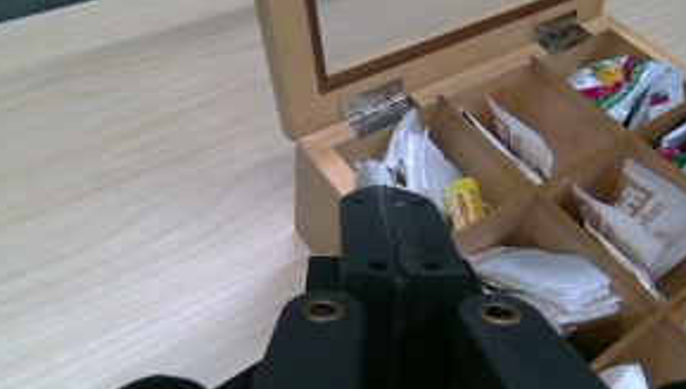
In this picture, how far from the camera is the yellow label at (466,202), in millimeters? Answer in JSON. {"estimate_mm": 242}
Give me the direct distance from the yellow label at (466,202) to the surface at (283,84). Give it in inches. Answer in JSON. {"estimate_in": 3.9}
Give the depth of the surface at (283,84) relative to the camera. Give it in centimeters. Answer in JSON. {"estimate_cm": 22.7}
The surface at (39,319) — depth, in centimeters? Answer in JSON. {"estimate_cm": 25.4}
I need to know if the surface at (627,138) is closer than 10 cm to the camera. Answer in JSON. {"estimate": false}
